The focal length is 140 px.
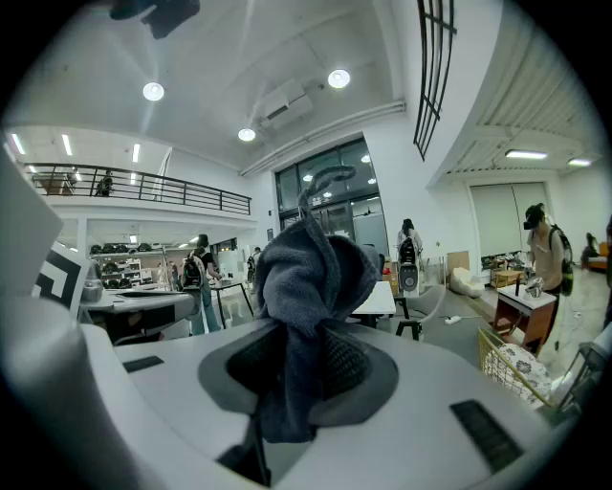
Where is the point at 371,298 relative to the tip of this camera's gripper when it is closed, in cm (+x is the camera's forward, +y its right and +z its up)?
(86.5, 51.2, -31.0)

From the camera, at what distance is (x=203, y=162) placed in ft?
12.555

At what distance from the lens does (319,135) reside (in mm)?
3890

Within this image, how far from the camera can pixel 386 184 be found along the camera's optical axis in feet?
10.906

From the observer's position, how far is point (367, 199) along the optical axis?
152.06 inches

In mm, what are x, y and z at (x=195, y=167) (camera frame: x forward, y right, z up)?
(3616, -3413, 2605)

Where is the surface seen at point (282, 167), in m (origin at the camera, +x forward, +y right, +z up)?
(5.054, -0.767, 3.116)

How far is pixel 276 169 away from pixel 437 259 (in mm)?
5879

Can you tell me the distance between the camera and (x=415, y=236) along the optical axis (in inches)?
79.53

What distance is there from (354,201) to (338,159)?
1.562 metres

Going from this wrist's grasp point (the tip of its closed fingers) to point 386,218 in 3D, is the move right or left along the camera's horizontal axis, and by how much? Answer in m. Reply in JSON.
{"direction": "right", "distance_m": 2.192}

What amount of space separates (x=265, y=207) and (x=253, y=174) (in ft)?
5.521

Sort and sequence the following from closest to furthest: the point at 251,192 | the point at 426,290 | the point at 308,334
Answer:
the point at 308,334, the point at 426,290, the point at 251,192

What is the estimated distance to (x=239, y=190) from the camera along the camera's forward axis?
516.6 centimetres

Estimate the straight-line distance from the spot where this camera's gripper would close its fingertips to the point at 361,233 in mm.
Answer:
4275

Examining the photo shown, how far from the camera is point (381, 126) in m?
3.174

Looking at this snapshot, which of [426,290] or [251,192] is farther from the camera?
[251,192]

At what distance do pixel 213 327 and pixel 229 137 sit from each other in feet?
17.221

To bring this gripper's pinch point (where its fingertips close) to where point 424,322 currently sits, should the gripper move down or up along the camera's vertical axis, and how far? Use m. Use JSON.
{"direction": "down", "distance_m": 0.426}

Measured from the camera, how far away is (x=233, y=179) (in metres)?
4.953

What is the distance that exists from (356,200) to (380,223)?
97.0cm

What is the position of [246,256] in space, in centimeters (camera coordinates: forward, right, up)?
(531.5, -215.9, -28.2)

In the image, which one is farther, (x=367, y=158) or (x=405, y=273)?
(x=367, y=158)

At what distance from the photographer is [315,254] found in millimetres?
99

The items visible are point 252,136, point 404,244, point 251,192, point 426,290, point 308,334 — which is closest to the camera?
point 308,334

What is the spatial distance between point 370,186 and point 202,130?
5.204m

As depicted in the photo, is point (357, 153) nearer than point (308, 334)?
No
